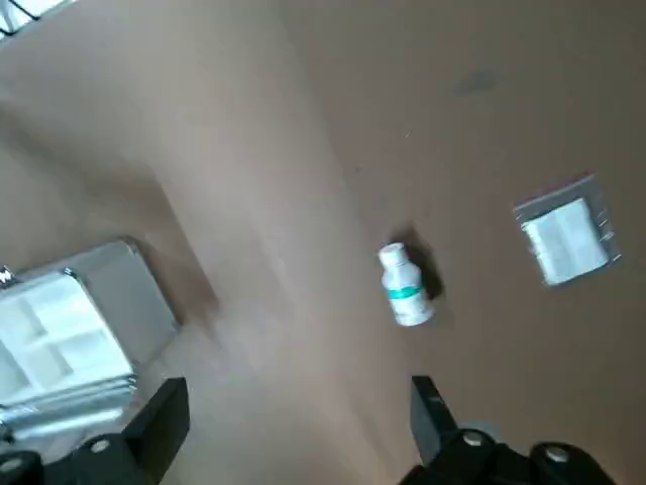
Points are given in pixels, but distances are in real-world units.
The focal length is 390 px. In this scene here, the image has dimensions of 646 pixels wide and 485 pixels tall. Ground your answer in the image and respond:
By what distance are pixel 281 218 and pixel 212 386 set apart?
0.31m

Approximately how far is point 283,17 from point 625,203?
43.7cm

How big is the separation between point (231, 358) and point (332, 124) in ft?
1.24

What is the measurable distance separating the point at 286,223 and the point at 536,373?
0.40 meters

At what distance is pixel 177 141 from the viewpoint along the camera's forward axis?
493mm

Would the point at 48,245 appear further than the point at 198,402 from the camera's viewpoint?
No

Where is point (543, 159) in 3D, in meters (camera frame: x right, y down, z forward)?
(0.247, -0.096, 0.437)

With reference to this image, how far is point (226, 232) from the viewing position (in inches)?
20.76

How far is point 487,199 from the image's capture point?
46.1 cm

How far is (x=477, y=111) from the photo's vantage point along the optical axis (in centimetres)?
43.0

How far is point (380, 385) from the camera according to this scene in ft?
1.89

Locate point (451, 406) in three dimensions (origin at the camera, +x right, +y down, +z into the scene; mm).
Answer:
(187, 238, 571)

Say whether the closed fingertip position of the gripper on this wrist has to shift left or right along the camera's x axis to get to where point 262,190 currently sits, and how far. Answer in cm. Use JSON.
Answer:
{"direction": "left", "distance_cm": 7.0}

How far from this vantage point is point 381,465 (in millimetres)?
630

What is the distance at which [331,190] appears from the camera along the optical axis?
0.48 metres

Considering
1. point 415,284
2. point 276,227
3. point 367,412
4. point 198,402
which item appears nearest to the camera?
point 415,284

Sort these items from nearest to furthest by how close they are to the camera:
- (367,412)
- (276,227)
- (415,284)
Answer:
(415,284) < (276,227) < (367,412)

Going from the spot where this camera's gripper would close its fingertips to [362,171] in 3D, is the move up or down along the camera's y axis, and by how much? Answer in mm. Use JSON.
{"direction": "up", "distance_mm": 143}

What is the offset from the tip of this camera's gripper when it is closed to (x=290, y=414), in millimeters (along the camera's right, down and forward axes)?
(-46, 217, 466)

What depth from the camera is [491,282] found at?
496 millimetres

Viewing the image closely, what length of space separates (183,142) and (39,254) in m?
0.30

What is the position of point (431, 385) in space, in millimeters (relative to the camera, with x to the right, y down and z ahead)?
(36, 47, 130)

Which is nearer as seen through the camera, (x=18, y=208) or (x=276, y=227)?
(x=276, y=227)

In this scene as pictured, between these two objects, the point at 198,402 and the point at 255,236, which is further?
the point at 198,402

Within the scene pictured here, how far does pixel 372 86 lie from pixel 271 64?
0.12 m

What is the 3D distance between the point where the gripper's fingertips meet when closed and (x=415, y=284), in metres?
0.34

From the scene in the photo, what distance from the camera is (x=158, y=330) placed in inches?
21.18
